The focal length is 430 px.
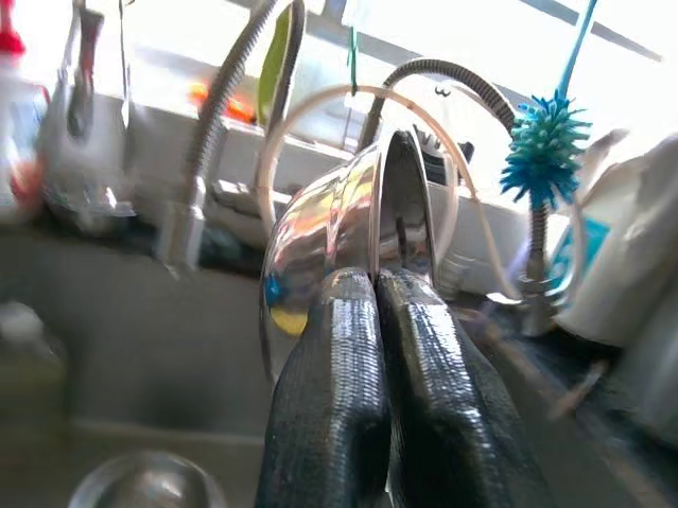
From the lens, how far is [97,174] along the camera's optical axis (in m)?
0.431

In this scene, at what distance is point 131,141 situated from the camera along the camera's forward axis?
1.417ft

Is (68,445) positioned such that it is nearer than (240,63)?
No

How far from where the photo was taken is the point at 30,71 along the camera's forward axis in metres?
0.363

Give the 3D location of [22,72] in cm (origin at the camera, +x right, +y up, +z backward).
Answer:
(-26.8, 15.4, -35.6)

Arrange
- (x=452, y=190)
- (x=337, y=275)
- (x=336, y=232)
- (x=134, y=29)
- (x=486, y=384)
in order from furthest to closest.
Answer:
1. (x=452, y=190)
2. (x=134, y=29)
3. (x=336, y=232)
4. (x=337, y=275)
5. (x=486, y=384)

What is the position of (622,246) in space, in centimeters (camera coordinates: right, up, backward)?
(28.9, 0.8, -42.4)

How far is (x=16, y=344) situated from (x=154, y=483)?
0.183 metres

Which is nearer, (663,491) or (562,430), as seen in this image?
(663,491)

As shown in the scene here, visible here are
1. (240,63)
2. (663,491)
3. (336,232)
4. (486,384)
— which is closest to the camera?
(486,384)

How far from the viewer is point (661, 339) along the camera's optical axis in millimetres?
374

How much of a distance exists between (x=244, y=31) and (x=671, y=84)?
1.603ft

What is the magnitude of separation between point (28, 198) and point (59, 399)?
0.200 meters

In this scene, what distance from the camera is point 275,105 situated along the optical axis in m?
0.415

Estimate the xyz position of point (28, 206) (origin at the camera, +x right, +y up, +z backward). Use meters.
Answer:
(-0.292, 0.045, -0.395)

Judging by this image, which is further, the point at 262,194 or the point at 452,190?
the point at 452,190

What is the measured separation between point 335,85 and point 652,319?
0.381 m

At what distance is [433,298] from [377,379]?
2.3 cm

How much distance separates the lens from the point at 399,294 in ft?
0.261

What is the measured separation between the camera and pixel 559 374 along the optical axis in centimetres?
43.1

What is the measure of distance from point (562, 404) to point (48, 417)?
19.62 inches

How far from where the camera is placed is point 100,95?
1.355 feet

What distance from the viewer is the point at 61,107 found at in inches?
15.76
